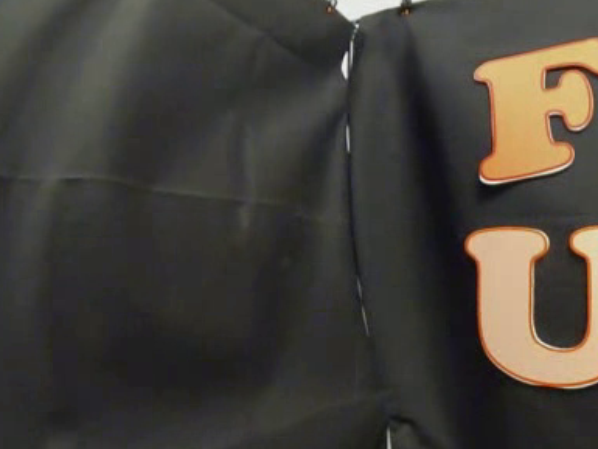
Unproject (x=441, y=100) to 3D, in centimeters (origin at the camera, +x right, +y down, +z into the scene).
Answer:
(25.6, -28.7, 96.0)

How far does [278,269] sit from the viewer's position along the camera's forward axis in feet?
2.808

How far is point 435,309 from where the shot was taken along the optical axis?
929 millimetres

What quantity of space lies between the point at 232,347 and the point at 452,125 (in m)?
0.597

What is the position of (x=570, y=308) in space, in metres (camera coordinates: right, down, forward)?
(0.440, 0.150, 0.707)

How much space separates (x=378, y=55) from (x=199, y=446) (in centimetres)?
94.0

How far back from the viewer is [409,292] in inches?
37.59

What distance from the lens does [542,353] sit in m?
0.735

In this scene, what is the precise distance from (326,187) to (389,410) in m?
0.534

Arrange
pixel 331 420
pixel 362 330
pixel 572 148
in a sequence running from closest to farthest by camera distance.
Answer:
pixel 572 148
pixel 331 420
pixel 362 330

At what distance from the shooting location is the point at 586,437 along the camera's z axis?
65.5 cm

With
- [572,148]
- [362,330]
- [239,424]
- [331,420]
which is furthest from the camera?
[362,330]

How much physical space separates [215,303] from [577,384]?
0.607 meters

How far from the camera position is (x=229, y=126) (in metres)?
0.831

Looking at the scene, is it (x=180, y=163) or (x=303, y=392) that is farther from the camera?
(x=303, y=392)

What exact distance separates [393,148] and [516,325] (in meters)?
0.487

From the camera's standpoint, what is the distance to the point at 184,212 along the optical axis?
0.725 metres

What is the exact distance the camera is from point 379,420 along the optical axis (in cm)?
94.5

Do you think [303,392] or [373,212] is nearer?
[303,392]

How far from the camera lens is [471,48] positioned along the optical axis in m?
0.953

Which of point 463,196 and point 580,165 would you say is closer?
point 580,165

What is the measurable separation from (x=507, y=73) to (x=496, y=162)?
0.695 feet

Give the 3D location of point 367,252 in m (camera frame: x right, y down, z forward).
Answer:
(0.143, 0.067, 1.019)
